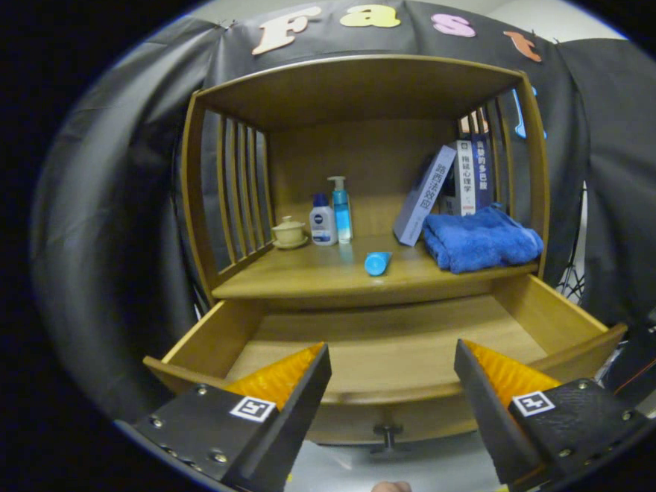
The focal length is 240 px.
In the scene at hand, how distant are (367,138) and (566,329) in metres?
0.651

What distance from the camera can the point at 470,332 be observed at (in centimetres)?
32.6

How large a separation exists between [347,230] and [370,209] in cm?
10.4

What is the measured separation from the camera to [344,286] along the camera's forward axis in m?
0.329

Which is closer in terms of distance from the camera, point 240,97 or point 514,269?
point 514,269

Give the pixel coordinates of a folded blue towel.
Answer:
[480, 241]

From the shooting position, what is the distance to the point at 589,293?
1.973ft

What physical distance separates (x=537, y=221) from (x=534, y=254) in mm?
65

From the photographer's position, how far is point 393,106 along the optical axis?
1.550ft

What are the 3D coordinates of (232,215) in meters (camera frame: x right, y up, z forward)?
(-0.206, 0.073, 0.491)

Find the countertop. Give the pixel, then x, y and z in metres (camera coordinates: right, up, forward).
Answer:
[314, 276], at (-0.023, -0.055, 0.385)

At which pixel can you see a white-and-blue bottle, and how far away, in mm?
(323, 221), 572 mm

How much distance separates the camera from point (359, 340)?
0.373 m

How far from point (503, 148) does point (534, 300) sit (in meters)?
0.322

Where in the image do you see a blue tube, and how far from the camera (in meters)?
(378, 262), 0.342 meters

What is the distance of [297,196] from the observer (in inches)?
26.07

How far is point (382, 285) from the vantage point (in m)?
0.318

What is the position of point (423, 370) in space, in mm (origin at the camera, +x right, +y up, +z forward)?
(119, -196, 275)

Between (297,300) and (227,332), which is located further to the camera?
(297,300)

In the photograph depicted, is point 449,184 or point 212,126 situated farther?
point 212,126

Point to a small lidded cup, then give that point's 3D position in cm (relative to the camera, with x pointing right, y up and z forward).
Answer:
[289,232], at (-9.2, 3.7, 57.4)

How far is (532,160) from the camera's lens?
0.832 feet
